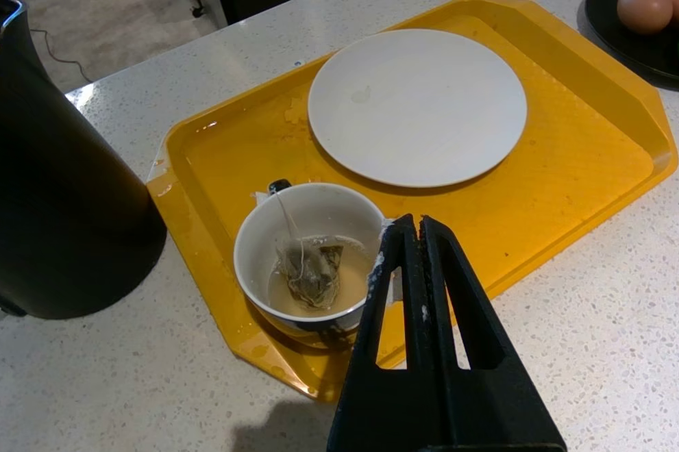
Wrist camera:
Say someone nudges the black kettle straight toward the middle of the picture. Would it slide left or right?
right
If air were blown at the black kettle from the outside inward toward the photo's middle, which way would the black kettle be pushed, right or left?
right
